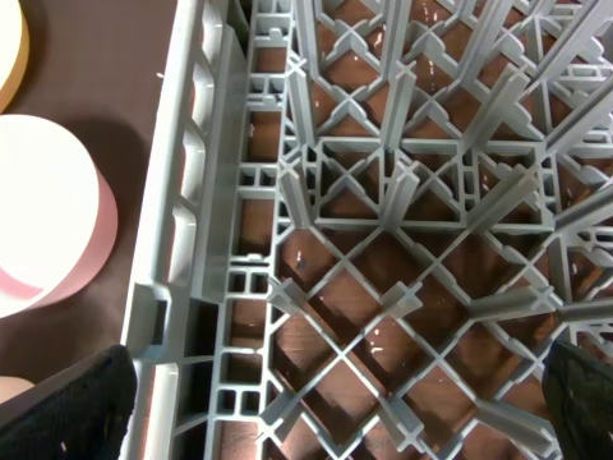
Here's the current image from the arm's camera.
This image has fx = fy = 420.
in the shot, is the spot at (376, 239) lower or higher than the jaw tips higher
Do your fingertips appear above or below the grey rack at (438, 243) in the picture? below
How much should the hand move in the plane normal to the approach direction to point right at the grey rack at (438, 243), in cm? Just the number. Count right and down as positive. 6.6, 4.4
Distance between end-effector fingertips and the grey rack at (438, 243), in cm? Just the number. 17.7
